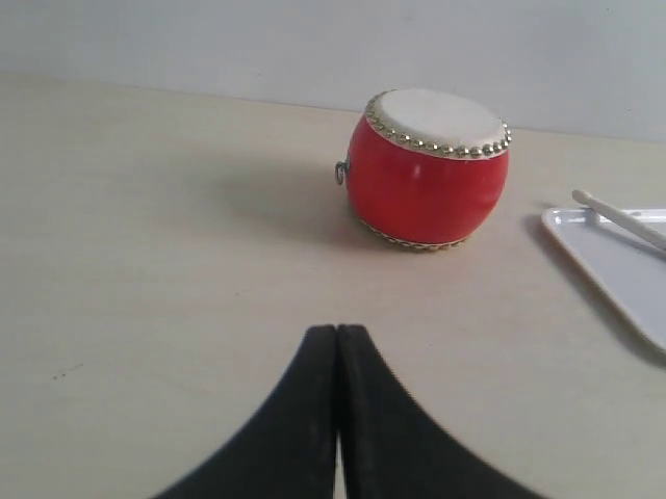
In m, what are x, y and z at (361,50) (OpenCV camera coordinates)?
(0.038, -0.216, 0.630)

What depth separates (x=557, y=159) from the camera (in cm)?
64.1

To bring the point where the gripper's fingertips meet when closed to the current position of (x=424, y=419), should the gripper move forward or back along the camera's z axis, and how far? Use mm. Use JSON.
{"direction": "back", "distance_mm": 41}

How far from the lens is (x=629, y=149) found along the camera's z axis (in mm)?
697

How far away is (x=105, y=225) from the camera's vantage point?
414 millimetres

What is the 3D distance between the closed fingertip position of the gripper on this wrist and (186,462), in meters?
0.190

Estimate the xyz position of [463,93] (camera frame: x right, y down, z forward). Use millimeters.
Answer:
(173, -175, 672)

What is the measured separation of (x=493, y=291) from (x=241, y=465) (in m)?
0.377

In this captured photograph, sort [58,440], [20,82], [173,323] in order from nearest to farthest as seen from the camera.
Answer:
[58,440]
[173,323]
[20,82]

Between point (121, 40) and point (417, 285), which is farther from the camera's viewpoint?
point (121, 40)

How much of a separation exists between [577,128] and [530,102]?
85 millimetres

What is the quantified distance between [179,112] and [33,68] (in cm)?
18.9

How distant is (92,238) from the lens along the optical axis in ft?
1.307

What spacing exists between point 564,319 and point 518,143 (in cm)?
32.6

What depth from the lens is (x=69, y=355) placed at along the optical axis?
1.022ft

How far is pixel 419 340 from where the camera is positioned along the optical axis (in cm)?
35.8

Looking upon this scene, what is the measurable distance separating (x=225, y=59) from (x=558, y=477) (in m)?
0.545

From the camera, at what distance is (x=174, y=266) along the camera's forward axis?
386mm

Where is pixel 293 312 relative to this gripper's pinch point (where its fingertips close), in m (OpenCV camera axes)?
(-0.028, 0.029, 0.244)

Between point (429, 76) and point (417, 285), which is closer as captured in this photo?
point (417, 285)

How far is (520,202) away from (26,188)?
1.535 feet

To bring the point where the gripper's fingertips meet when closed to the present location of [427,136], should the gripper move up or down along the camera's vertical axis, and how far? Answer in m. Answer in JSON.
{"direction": "up", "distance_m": 0.100}

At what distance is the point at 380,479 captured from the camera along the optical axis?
62mm

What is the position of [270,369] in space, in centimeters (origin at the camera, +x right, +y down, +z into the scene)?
(-3.8, 9.0, 32.2)

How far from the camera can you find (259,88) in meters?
0.651

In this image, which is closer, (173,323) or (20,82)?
(173,323)

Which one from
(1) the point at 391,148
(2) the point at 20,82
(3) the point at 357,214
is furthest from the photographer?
(2) the point at 20,82
